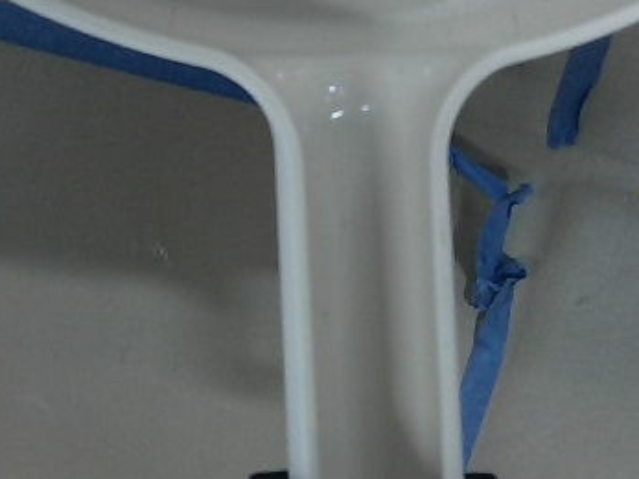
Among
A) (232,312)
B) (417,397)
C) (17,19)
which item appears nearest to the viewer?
(417,397)

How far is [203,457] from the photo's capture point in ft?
0.83

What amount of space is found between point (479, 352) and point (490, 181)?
0.169ft

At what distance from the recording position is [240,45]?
0.19 metres

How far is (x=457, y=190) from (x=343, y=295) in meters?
0.10

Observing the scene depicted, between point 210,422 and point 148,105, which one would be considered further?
point 210,422

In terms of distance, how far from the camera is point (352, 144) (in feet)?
0.52

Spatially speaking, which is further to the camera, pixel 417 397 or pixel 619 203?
pixel 619 203

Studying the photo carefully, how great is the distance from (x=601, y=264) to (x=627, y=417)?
0.05 m

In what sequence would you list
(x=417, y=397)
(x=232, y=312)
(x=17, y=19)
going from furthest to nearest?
(x=232, y=312), (x=17, y=19), (x=417, y=397)

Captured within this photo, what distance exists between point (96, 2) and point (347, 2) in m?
0.06

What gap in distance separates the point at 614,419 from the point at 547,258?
0.185ft

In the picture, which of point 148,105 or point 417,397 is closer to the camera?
point 417,397

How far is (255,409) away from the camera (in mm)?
252

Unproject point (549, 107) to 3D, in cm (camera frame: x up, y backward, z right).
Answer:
(3.6, -23.7, 6.4)

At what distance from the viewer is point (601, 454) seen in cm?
26.5

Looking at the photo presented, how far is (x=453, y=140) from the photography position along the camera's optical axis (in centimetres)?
23.7

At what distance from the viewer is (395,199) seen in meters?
0.16

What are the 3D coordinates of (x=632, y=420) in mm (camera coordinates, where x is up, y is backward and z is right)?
(-55, -263, 95)

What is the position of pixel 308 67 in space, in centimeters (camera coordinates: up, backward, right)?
(3.2, -15.8, -0.2)

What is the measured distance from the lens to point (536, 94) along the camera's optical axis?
0.773 ft

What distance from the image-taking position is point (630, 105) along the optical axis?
0.783 ft
